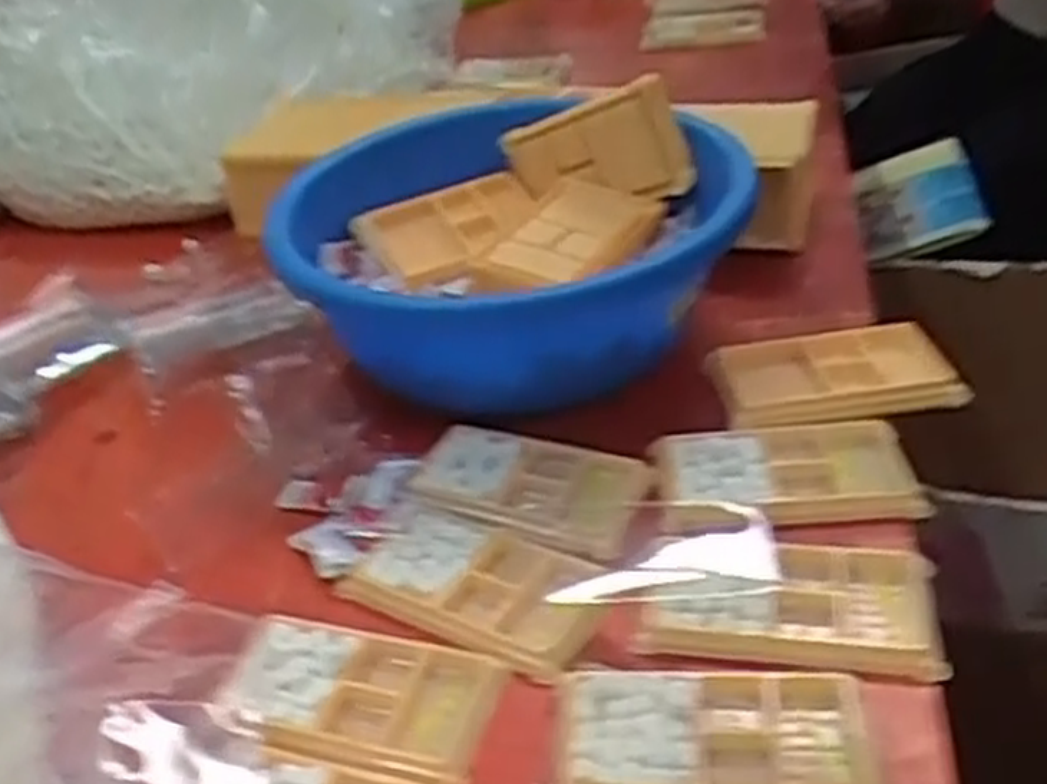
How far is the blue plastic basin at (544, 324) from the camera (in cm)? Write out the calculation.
Endpoints: (263, 223), (748, 223)
True size ≈ 34.2 cm
Apparent size = 748 - 263 = 485 px
Focal length ≈ 1130 px
Distance from the camera = focal length × true size / apparent size = 1130 × 34.2 / 485 = 79.7 cm
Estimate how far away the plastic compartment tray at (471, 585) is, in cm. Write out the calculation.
Endpoints: (379, 542), (595, 634)
True size ≈ 12.6 cm
Apparent size = √((595 - 379)² + (634 - 542)²) = 235 px
Distance from the camera = focal length × true size / apparent size = 1130 × 12.6 / 235 = 60.6 cm
